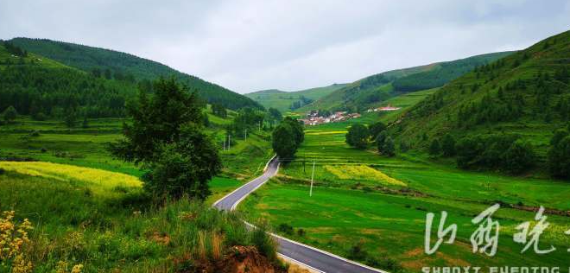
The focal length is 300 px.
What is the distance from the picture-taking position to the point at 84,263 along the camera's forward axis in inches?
303

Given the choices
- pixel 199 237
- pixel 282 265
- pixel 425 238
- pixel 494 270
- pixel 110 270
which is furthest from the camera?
pixel 425 238

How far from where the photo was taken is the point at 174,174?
79.3 feet

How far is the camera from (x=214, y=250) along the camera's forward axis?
9.65 m

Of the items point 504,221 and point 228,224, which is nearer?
point 228,224

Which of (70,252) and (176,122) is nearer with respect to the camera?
(70,252)

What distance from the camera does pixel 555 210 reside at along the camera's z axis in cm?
5161

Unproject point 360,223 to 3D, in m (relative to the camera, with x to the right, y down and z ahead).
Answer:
(9.34, 10.72, 36.37)

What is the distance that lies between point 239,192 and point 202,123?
84.7 feet

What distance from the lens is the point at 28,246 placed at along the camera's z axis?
7.48 metres

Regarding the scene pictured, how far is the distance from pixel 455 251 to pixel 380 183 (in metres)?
46.5

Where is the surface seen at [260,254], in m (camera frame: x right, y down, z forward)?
(-0.90, 4.36, 11.06)

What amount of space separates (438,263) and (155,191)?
2280 centimetres

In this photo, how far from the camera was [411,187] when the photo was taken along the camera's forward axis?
68.8 metres

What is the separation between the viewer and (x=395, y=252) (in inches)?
1021

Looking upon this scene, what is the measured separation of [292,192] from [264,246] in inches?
1830

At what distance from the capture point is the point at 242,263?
9.89m

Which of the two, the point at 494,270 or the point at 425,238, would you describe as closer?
the point at 494,270

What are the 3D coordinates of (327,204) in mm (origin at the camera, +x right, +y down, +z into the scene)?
(6934, 10959, 47823)

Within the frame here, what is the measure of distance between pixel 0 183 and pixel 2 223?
33.6ft

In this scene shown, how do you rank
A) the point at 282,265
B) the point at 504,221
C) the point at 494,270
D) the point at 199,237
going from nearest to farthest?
the point at 199,237 < the point at 282,265 < the point at 494,270 < the point at 504,221

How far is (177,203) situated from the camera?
14.9m

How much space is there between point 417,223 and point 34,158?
7385 cm
